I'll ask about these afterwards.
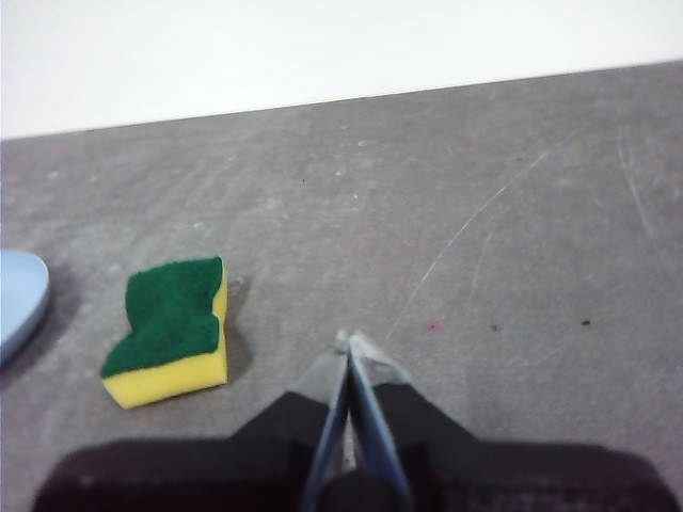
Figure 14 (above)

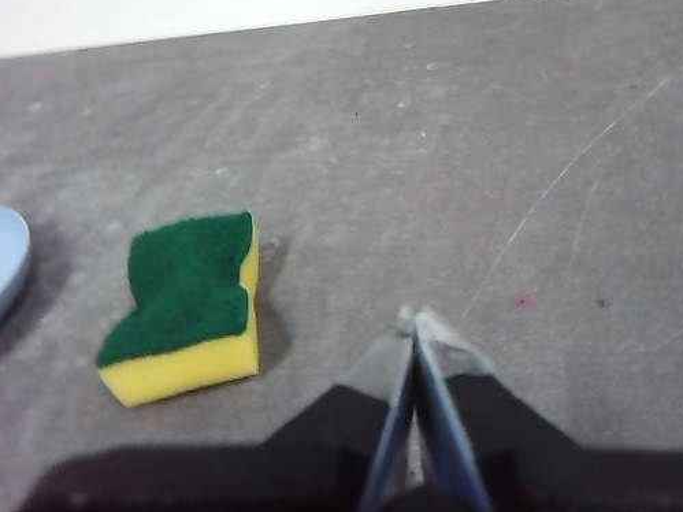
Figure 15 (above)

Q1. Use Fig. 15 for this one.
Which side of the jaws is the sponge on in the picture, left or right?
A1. Left

